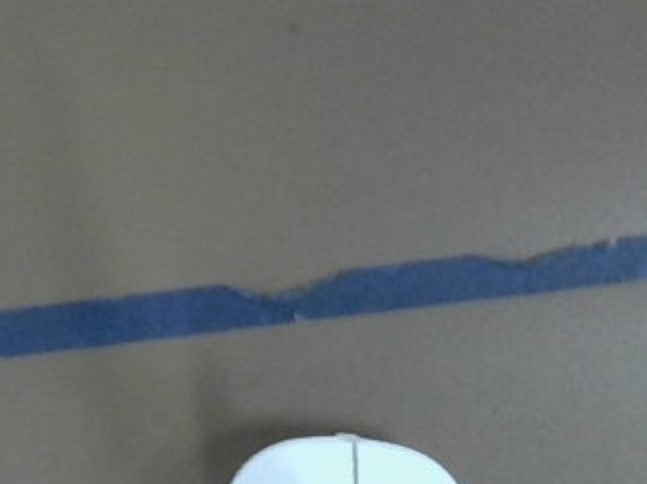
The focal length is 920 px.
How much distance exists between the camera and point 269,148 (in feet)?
0.621

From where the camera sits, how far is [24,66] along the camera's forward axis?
179mm

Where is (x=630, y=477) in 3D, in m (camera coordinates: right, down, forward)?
(0.069, 0.053, 0.210)

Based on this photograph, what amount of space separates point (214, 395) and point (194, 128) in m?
0.055

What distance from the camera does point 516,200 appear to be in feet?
0.656

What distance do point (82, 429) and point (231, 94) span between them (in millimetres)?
75

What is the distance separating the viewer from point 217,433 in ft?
0.627

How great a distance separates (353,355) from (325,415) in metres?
0.014

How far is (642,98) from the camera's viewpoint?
0.203 metres

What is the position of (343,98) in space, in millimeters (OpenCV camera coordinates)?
(4, -29, 192)

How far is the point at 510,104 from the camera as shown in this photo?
198mm

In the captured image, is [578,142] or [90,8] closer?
[90,8]

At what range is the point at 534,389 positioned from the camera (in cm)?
20.4

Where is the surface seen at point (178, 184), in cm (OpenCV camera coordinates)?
(-2.9, -1.2, 18.6)

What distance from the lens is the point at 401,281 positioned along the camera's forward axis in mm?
196

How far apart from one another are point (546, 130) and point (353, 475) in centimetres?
8.2

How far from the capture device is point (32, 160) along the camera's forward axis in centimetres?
18.0
